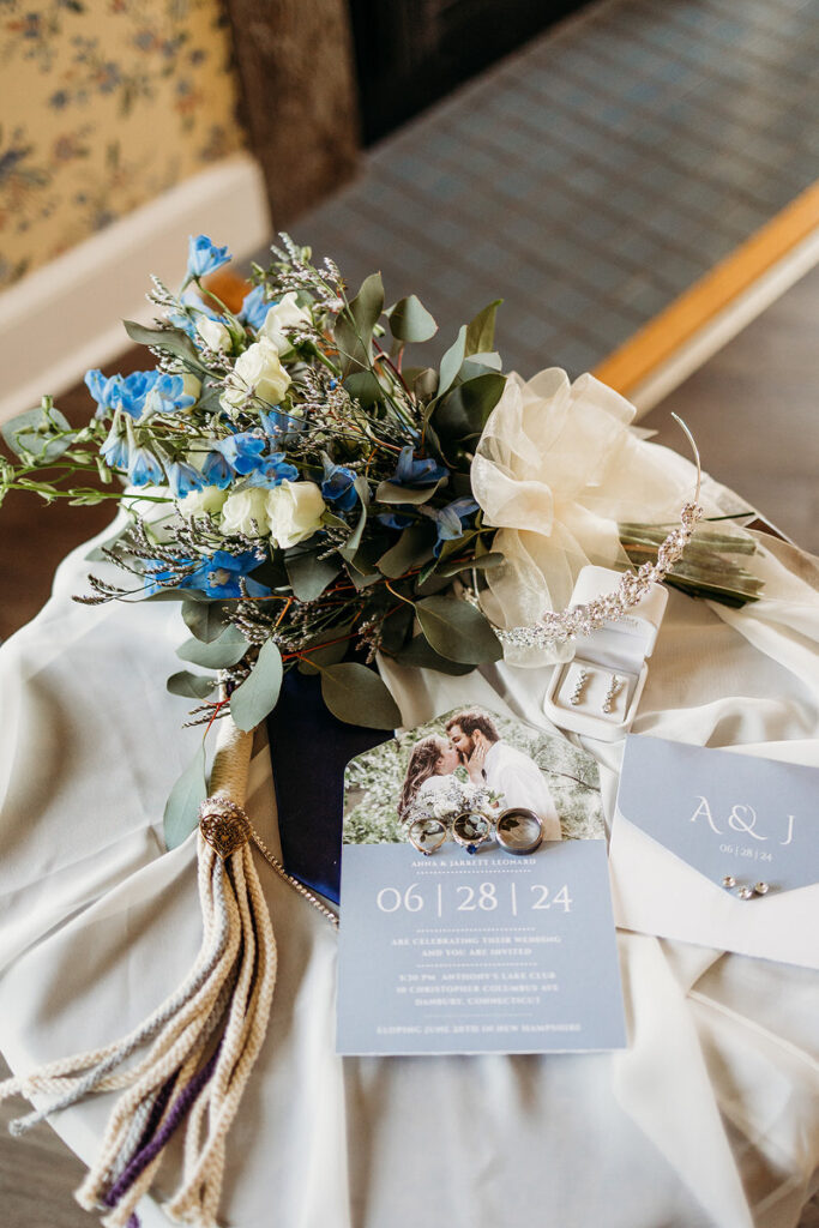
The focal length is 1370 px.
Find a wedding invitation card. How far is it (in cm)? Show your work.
Location: (476, 894)
Endpoints: (462, 710), (487, 1052)
Span in pixels = √((487 - 462)² + (1052 - 710)²) = 343 px
Actual span ≈ 15.7 cm
Depth = focal length · actual span / span in pixels = 1370 · 15.7 / 343 = 62.7 cm
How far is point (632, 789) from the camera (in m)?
0.66
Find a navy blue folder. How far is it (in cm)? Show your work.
Location: (312, 780)
Endpoints: (309, 676), (317, 890)
Span in pixels = √((317 - 309)² + (890 - 676)²) = 214 px
Actual span ≈ 10.6 cm
Depth = focal length · actual span / span in pixels = 1370 · 10.6 / 214 = 67.9 cm
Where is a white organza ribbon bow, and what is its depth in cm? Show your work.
Location: (565, 491)
Endpoints: (516, 662), (600, 381)
Span in pixels = √((600 - 516)² + (662 - 381)²) = 293 px
Actual span ≈ 14.7 cm
Depth = focal length · actual span / span in pixels = 1370 · 14.7 / 293 = 68.7 cm
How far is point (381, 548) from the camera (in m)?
0.68
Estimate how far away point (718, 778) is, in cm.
65.7
